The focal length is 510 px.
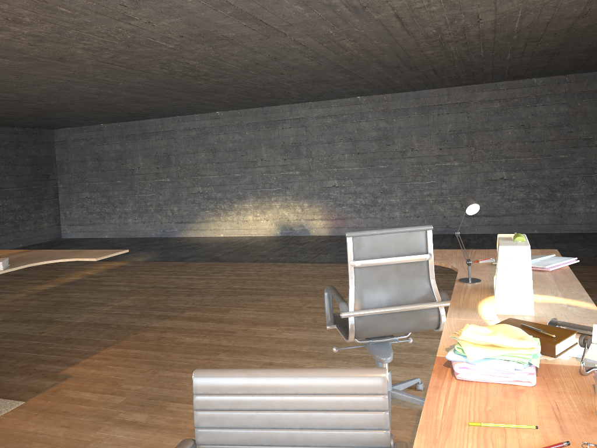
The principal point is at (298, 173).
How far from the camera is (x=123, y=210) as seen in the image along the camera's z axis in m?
11.6

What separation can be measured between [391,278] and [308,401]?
1372 mm

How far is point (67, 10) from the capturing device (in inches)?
140

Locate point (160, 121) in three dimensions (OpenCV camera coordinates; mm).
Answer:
(-2996, -1137, 11183)

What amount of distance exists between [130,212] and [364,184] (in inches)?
212

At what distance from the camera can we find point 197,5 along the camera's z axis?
3.64m

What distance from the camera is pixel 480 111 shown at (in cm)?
891

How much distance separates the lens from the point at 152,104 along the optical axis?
8.84 m

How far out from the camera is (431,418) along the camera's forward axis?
1223 millimetres

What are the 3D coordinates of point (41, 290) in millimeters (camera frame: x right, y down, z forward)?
(-3155, 1427, 6321)

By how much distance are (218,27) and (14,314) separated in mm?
3605

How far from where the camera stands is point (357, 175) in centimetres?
972

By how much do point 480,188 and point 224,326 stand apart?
6.03m

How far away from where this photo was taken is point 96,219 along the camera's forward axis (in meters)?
11.9

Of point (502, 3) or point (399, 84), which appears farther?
point (399, 84)

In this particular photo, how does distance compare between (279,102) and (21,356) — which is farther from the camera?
(279,102)

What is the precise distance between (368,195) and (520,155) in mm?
2713

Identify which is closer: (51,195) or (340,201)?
(340,201)

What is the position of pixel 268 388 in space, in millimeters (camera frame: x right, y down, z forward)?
(-73, 521, 1252)

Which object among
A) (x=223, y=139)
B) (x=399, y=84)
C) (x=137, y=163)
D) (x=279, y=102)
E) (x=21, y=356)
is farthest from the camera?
(x=137, y=163)

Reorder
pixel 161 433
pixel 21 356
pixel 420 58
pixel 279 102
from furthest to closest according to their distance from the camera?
pixel 279 102
pixel 420 58
pixel 21 356
pixel 161 433

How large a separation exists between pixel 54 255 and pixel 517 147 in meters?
7.37

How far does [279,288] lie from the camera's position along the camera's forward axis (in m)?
5.64
